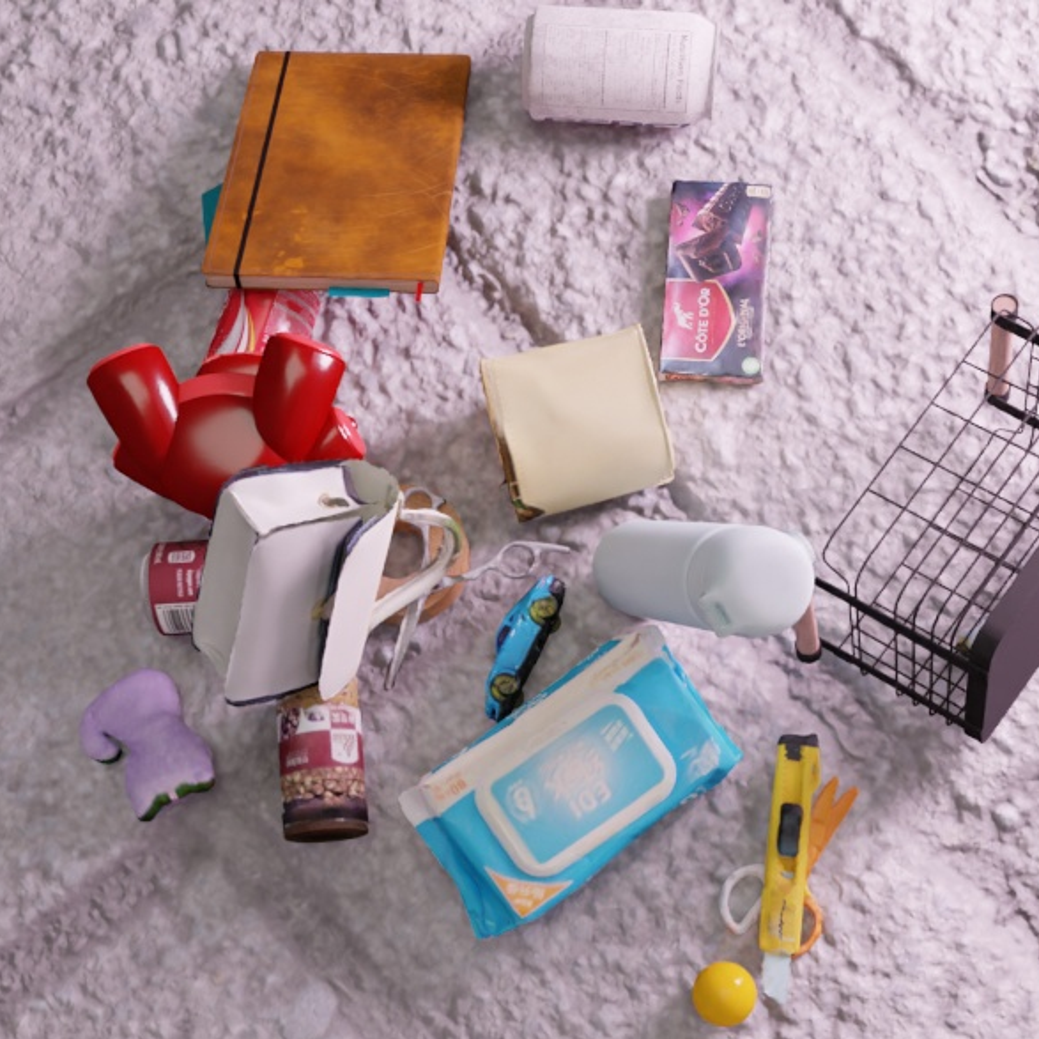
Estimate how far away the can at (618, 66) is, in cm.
116.5
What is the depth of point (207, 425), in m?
0.986
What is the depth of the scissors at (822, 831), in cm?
105.1
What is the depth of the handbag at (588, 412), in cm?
110.2
